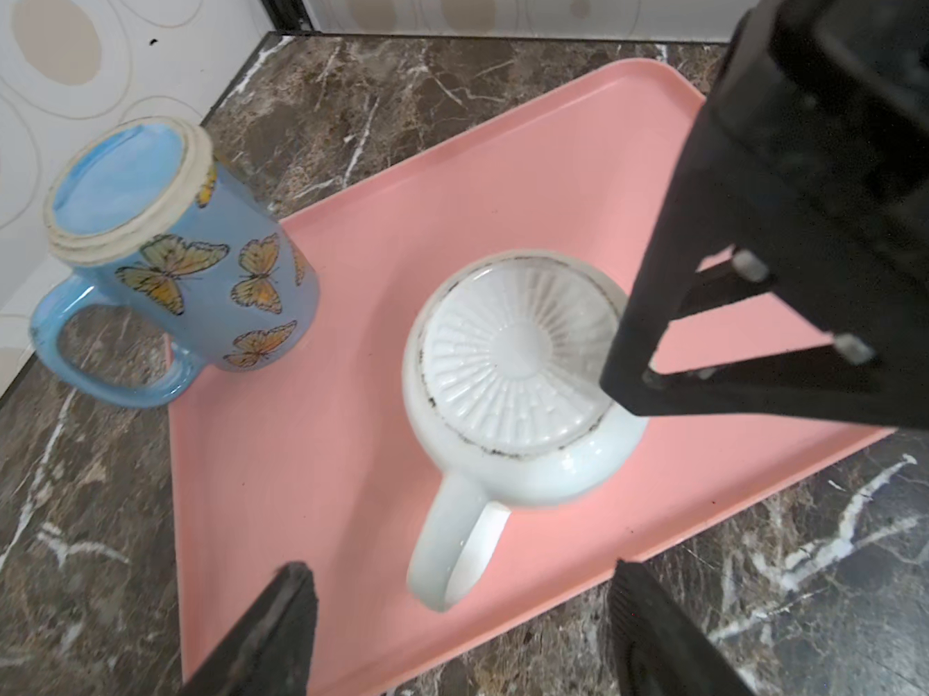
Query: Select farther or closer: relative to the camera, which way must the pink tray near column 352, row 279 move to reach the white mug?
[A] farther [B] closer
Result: B
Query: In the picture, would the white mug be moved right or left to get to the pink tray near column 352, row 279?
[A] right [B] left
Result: B
